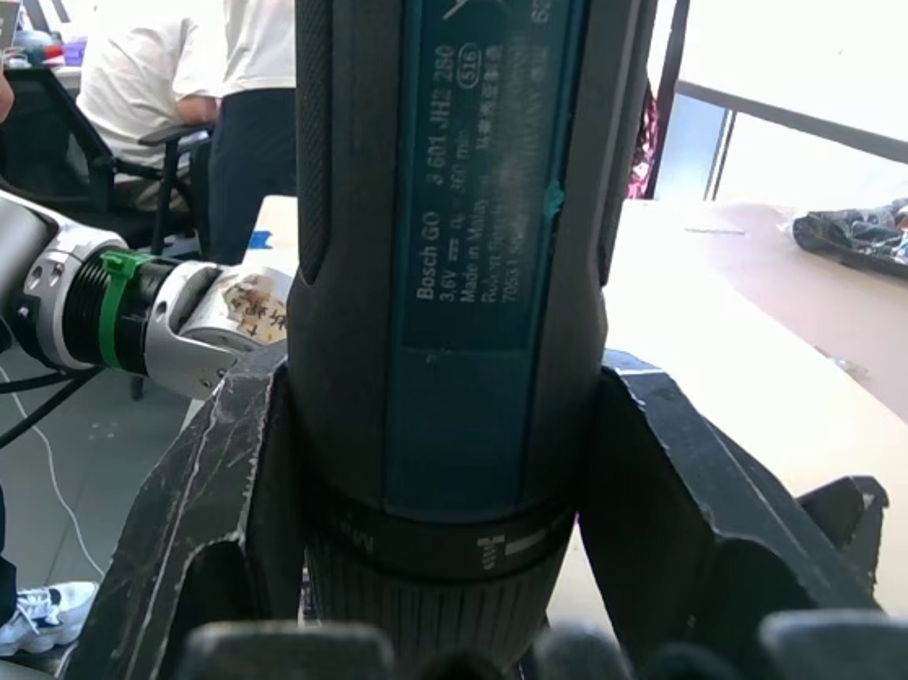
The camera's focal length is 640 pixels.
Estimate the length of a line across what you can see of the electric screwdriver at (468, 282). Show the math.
Real size ≈ 3.2 cm
Opposite edges: (294, 280), (602, 284)
Size in the image = √((602 - 294)² + (284 - 280)²) = 308 px
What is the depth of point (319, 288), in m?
0.066
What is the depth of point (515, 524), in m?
0.073
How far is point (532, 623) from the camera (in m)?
0.085
